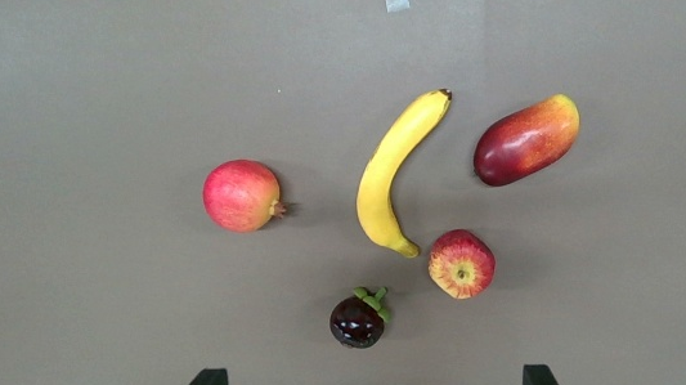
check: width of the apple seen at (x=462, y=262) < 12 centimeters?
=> Yes
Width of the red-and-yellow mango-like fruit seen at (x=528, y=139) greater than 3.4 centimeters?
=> Yes
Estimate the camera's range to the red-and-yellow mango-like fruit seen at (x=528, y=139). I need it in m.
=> 0.492 meters
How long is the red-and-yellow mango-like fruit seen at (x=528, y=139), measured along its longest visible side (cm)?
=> 11.5 centimeters
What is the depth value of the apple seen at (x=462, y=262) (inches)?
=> 20.3 inches
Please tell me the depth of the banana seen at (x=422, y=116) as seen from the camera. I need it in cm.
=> 51.3 centimeters
